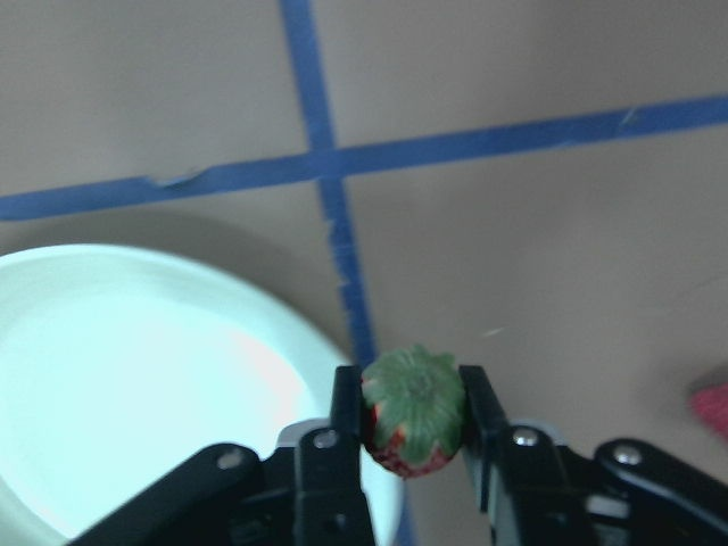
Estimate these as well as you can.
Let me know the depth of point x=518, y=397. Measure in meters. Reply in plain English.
The estimated depth of point x=518, y=397 from the camera is 0.210 m.

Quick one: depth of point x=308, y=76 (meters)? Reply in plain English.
From the viewpoint of this photo, point x=308, y=76 is 0.167 m away.

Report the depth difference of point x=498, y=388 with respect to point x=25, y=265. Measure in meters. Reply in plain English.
Seen from the camera, point x=498, y=388 lies further off than point x=25, y=265 by about 0.028 m.

